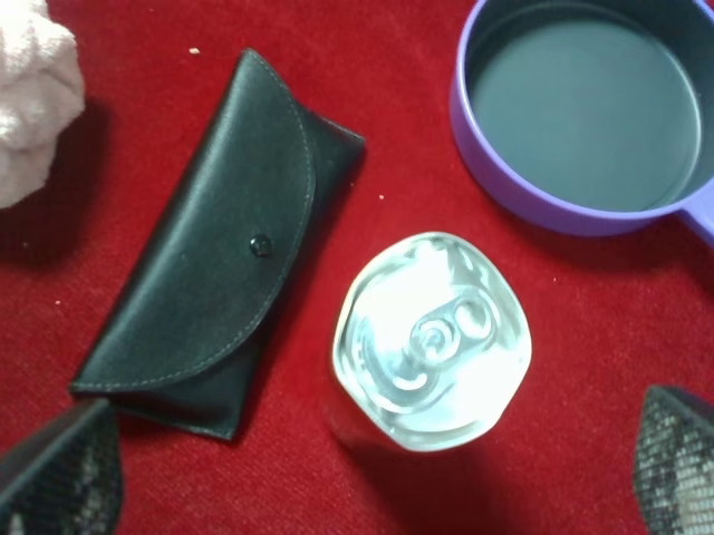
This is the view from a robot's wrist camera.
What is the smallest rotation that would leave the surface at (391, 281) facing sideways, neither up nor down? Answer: roughly 79 degrees
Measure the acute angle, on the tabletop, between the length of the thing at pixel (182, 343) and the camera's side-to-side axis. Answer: roughly 68 degrees
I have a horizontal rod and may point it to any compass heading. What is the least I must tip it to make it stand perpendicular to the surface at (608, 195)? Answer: roughly 86 degrees
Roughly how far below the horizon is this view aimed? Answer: roughly 74 degrees
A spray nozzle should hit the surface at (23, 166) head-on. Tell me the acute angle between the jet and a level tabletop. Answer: roughly 1 degree
